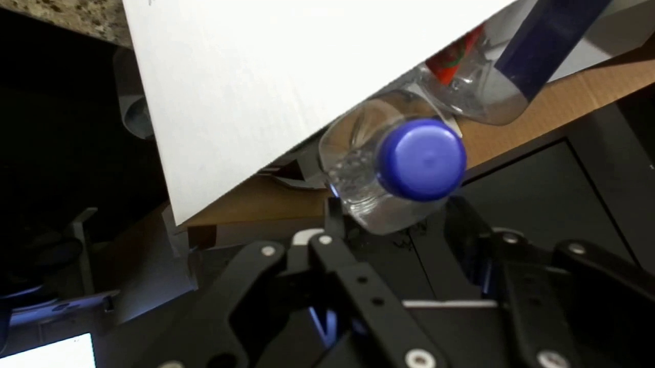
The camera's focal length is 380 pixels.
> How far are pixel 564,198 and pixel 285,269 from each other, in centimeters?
Around 325.3 cm.
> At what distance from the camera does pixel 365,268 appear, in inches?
Around 4.0 in.
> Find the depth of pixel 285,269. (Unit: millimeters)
Around 117 mm.
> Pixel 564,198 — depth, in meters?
Around 2.837 m.
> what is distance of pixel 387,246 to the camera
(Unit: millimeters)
Around 3302 mm.
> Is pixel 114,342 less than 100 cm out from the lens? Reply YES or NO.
NO.
